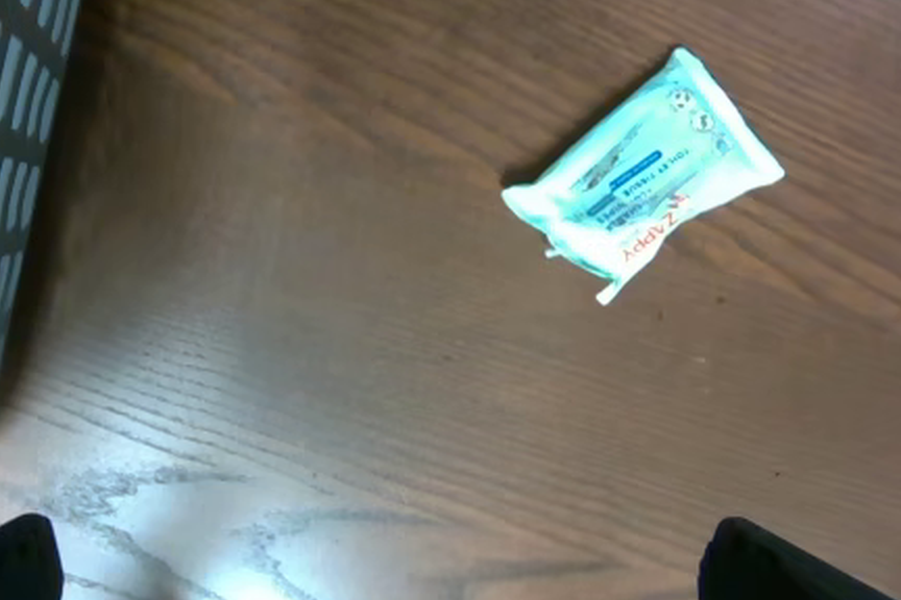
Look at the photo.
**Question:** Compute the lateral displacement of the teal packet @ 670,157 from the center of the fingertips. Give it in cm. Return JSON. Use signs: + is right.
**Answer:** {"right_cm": 14.9}

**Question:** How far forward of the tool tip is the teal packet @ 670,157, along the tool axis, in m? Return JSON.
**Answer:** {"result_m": 0.271}

